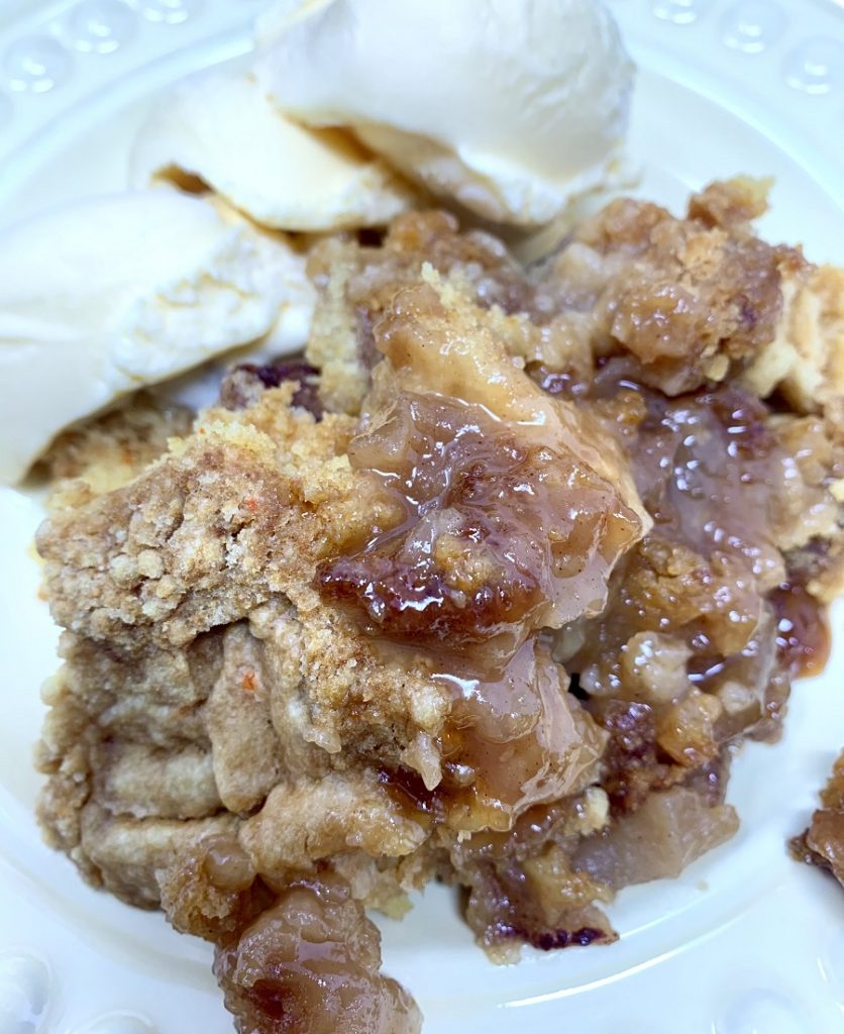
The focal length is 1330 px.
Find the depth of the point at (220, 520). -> around 166 mm
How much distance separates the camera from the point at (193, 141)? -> around 213 mm
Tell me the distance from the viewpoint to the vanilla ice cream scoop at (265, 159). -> around 212 mm
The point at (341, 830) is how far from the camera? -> around 164 mm
